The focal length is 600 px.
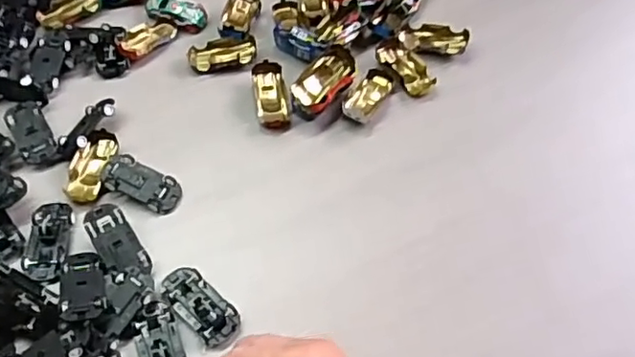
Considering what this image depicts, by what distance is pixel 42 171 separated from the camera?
0.47 metres

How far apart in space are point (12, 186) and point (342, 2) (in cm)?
33.3

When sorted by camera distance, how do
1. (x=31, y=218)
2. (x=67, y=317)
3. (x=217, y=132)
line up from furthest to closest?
(x=217, y=132) → (x=31, y=218) → (x=67, y=317)

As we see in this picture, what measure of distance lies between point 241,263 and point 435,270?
0.15 m

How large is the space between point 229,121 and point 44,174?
0.521 ft

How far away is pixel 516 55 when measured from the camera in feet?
1.89

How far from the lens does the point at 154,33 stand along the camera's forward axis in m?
0.57

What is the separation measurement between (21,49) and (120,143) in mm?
152

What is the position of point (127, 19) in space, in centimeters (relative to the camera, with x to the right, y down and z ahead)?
(-18.7, -15.6, 57.9)

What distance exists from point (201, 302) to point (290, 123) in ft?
0.60

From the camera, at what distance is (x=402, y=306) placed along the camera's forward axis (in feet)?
1.49

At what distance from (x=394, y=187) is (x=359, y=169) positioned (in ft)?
0.10

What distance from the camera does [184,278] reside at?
42.8 centimetres

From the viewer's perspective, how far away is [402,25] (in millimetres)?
588

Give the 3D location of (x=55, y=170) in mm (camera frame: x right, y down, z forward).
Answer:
(-216, -6, 476)

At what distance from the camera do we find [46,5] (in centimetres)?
58.0

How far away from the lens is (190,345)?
1.326 feet

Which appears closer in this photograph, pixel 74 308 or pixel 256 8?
pixel 74 308

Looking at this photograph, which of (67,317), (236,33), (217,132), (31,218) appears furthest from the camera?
(236,33)

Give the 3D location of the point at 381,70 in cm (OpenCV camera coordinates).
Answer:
(5.6, -9.7, 55.1)

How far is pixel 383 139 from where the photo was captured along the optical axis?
518mm

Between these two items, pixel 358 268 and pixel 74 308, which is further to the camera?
pixel 358 268

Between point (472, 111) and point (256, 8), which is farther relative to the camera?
point (256, 8)
